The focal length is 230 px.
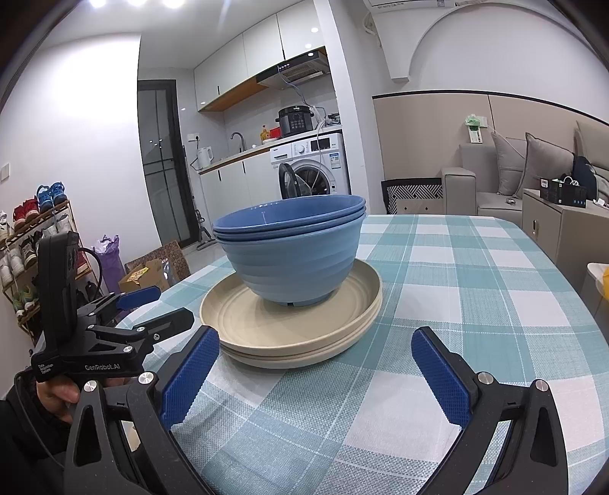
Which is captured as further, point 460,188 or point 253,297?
point 460,188

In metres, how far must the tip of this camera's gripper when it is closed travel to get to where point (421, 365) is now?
0.06

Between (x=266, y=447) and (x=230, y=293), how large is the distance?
0.665ft

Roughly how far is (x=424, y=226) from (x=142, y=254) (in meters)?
1.78

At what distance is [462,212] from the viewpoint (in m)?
1.06

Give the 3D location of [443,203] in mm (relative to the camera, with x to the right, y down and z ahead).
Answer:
(719, -340, 1141)

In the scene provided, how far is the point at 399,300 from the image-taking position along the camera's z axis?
26.3 centimetres

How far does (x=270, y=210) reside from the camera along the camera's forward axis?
0.32 meters

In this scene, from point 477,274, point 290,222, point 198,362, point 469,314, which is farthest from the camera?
point 477,274

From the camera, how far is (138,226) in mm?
1337

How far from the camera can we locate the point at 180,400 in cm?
6.5

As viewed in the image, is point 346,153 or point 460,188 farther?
point 346,153

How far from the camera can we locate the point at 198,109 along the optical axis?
212.3 cm

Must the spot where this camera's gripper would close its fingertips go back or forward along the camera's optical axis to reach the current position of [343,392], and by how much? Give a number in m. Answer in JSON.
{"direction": "forward", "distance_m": 0.033}

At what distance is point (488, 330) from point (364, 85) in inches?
76.89

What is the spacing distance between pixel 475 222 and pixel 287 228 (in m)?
0.53

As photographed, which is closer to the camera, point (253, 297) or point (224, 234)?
point (224, 234)

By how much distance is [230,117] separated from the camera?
242.5 cm

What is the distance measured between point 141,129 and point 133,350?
8.913 feet

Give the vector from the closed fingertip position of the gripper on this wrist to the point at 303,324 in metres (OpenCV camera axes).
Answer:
(-0.013, 0.022, 0.092)

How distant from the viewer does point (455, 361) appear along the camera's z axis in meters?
0.07

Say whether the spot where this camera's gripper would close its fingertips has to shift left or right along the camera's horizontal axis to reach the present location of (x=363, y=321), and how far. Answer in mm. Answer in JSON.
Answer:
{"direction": "right", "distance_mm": 37}

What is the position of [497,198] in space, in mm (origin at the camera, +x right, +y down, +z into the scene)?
(1166, -420, 1120)

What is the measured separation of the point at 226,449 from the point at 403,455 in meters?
0.12

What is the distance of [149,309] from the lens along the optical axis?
33.3 cm

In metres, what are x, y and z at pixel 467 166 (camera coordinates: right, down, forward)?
(1.164, -0.743, 1.398)

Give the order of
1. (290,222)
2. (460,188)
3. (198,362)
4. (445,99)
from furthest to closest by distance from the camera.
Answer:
(445,99) → (460,188) → (290,222) → (198,362)
